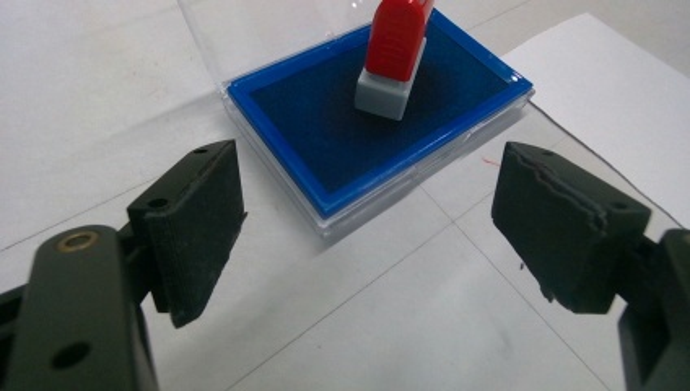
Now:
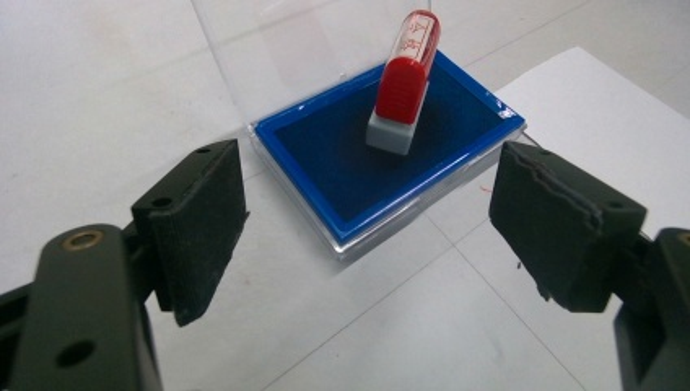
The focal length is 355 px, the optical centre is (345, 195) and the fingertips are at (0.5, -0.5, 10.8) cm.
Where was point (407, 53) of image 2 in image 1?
out of view
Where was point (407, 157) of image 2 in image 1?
[401, 122]
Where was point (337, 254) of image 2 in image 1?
[321, 231]
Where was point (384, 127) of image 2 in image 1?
[376, 86]
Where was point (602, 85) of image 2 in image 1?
[614, 53]
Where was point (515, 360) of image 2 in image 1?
[524, 351]
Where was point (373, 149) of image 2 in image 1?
[363, 113]
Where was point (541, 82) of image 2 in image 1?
[548, 48]
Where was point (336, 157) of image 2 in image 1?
[320, 121]
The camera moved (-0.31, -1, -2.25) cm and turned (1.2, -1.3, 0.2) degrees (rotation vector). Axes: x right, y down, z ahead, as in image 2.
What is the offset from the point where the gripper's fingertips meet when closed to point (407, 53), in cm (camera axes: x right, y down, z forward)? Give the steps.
Match in image 1: out of view, so can't triangulate
Depth by eye: about 14.6 cm
Right of the camera = (x - centre x) * depth / focal length = (407 - 345) * 14.6 / 355 = 2.5 cm
Down from the camera = (y - centre y) * depth / focal length = (53 - 195) * 14.6 / 355 = -5.8 cm
Offset = (right, down, depth) - fingertips = (2.5, -5.8, 14.6) - (0.5, -0.5, 10.8) = (2.0, -5.3, 3.8) cm
Between the fingers? no
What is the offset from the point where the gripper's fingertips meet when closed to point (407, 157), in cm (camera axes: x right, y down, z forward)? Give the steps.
Match in image 1: (401, 122)
Lens distortion: small
Corrected for the turn = (401, 122) rotated by (-1.2, 1.3, -0.2) degrees = (409, 129)
Parallax in y = 129 - 157 = -28 px
Pixels from centre = 129 - 195 = -66 px
Depth = (focal length * move down - pixels from centre * move ahead) / parallax = (355 * (-1) - (-66) * (-2.25)) / (-28) = (-355 - 148.5) / (-28) = -503.5 / (-28) = 18.0 cm
Right of the camera = (x - centre x) * depth / focal length = (407 - 345) * 18.0 / 355 = 3.1 cm
Down from the camera = (y - centre y) * depth / focal length = (157 - 195) * 18.0 / 355 = -1.9 cm
Offset = (right, down, depth) - fingertips = (3.1, -1.9, 18.0) - (0.5, -0.5, 10.8) = (2.6, -1.4, 7.2) cm
Between the fingers? no
